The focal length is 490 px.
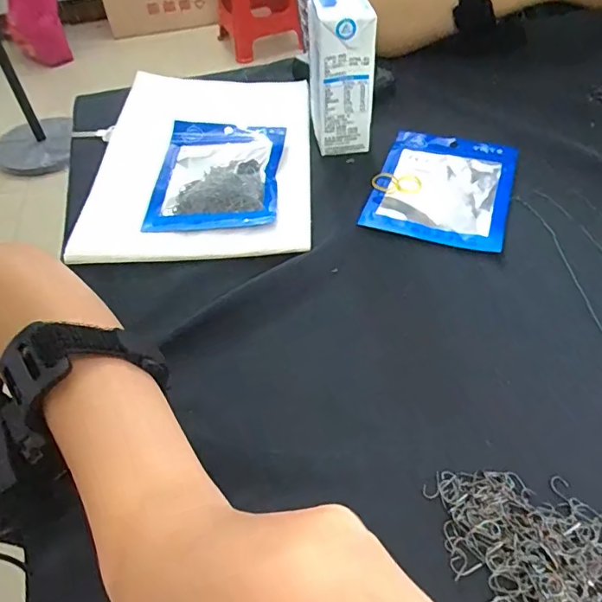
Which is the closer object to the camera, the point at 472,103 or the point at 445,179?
the point at 445,179

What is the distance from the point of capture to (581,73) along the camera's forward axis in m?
0.473

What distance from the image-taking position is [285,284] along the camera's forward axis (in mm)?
314

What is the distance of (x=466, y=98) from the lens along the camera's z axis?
49.6 centimetres

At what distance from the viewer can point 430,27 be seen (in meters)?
0.479

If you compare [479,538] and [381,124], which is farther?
[381,124]

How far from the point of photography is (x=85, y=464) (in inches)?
7.95

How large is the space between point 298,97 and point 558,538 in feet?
1.610

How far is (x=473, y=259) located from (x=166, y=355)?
0.206m

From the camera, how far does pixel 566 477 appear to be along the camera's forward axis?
23.0 cm

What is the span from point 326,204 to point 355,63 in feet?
0.347

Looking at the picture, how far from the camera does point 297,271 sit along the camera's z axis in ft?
1.051

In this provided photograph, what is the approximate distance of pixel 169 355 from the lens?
28.6 centimetres

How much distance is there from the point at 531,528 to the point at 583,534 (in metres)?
0.022

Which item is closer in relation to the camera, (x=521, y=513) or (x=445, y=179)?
(x=521, y=513)

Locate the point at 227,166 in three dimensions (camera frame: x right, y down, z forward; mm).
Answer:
(-60, -108, 396)

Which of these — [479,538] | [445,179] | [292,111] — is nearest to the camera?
[479,538]

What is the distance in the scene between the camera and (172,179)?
391 millimetres

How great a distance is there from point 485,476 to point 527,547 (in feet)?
0.109

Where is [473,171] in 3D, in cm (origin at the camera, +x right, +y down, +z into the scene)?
(13.6, -10.2, 38.7)

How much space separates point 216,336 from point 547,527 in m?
0.194

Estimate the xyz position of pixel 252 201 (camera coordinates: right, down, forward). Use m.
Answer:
(-0.036, -0.074, 0.366)

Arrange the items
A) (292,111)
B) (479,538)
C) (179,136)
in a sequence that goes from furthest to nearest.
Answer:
(292,111) > (179,136) > (479,538)
